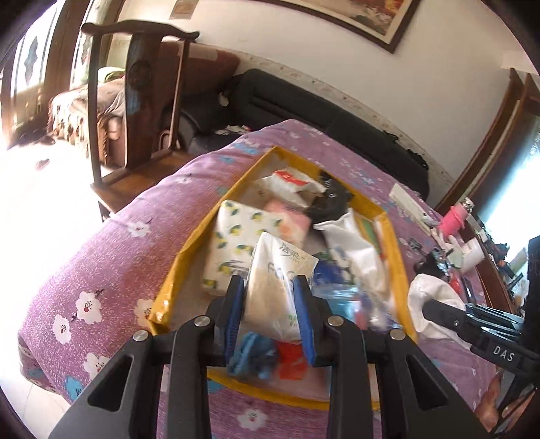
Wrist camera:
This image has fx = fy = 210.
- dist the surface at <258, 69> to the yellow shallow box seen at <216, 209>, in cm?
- 176 cm
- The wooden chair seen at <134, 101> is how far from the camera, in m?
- 0.46 m
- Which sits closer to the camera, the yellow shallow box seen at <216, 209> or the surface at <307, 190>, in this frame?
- the yellow shallow box seen at <216, 209>
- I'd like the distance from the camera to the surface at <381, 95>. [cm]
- 129 cm
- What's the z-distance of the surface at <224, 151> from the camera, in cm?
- 32 cm
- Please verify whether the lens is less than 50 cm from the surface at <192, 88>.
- nope
